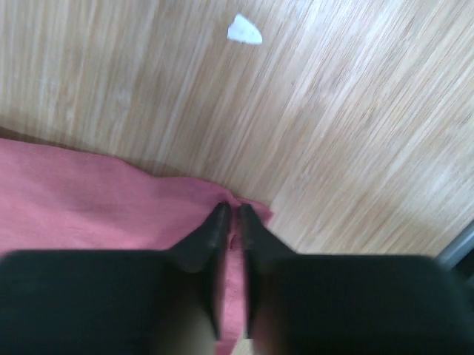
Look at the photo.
Length of the small white scrap? Tell me briefly.
12 millimetres, roughly.

